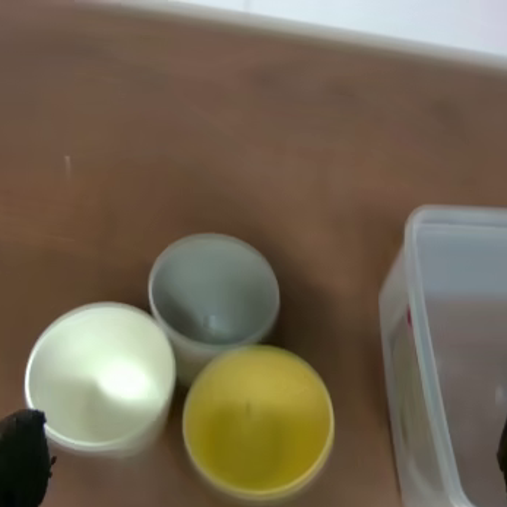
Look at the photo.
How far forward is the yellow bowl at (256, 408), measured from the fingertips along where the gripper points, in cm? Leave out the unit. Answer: 15.5
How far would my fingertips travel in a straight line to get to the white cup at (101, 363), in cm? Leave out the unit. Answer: 22.8
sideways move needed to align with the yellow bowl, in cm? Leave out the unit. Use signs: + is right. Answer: -0.6
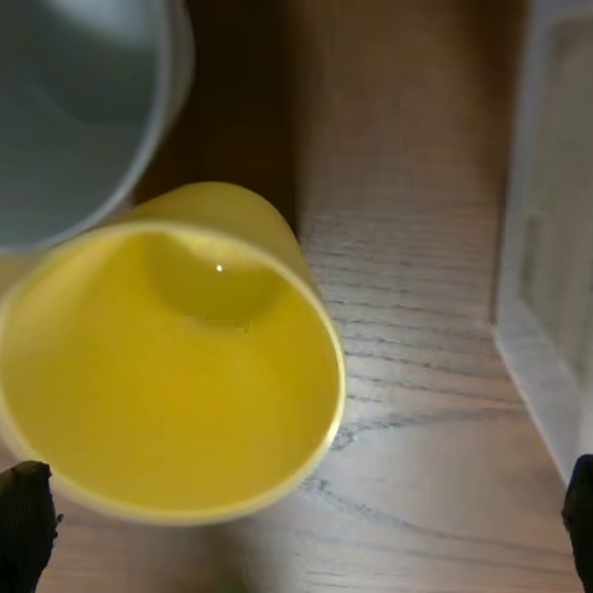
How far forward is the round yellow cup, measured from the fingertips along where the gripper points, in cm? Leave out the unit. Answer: 7.1
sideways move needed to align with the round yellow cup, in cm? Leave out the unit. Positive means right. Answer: -4.2
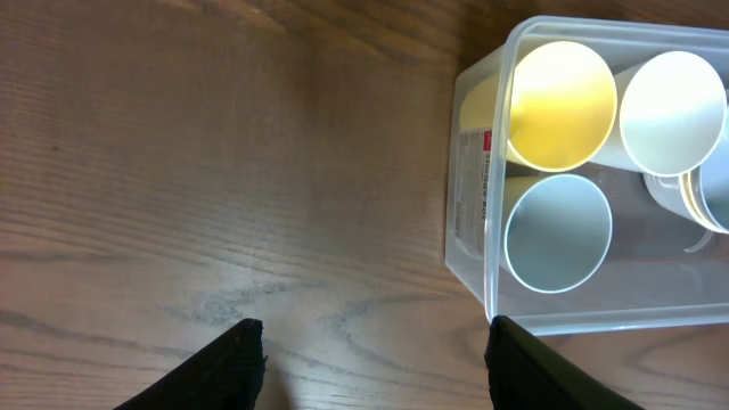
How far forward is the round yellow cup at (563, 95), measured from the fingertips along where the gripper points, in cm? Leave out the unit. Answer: 19.1
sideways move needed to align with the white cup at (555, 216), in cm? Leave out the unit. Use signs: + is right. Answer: 13.9
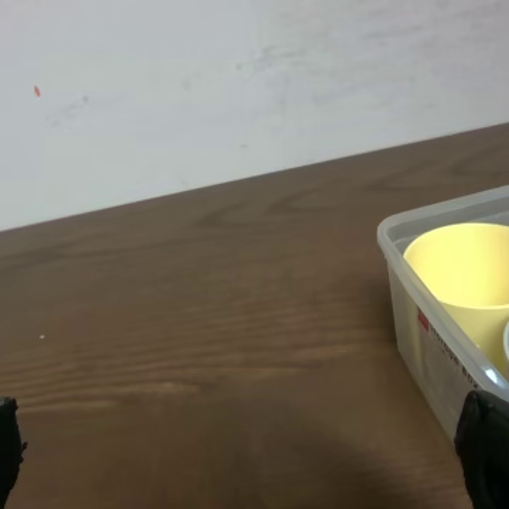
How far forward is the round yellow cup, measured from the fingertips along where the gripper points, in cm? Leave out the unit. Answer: 17.3
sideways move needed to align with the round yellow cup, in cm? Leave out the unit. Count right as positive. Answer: 15.5
